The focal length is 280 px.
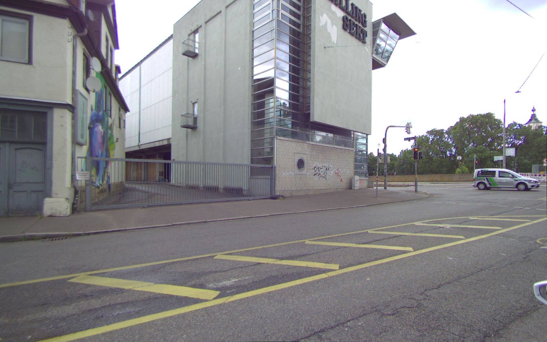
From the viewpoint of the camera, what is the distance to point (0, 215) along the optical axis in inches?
315

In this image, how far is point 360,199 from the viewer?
15.7m

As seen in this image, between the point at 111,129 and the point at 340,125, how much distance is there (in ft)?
102

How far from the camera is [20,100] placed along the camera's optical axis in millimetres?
8891

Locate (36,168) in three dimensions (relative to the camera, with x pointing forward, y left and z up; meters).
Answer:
(9.26, 7.89, 0.16)

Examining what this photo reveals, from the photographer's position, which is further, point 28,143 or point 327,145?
point 327,145

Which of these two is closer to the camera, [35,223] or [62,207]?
[35,223]

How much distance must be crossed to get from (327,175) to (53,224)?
1850cm

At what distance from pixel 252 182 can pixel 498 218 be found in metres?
11.5

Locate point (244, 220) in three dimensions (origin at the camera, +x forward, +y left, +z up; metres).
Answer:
(8.86, 0.99, -1.44)

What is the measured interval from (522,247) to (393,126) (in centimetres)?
2703

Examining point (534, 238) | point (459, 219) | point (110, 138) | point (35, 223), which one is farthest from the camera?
point (110, 138)

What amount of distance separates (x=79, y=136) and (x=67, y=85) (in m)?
3.36

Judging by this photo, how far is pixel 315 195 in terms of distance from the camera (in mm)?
17352

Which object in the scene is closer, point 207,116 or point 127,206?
point 127,206

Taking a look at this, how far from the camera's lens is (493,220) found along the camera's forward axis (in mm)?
8754

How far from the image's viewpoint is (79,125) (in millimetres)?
17110

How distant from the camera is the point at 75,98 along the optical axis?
16.4 metres

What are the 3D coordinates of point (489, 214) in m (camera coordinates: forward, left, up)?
(9.94, -7.56, -1.39)

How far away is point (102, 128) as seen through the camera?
3986cm

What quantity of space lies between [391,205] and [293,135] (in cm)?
886

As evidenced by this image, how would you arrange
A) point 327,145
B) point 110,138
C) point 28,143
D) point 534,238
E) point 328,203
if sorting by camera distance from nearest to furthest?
point 534,238
point 28,143
point 328,203
point 327,145
point 110,138

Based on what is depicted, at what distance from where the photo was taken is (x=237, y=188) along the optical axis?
18.0m
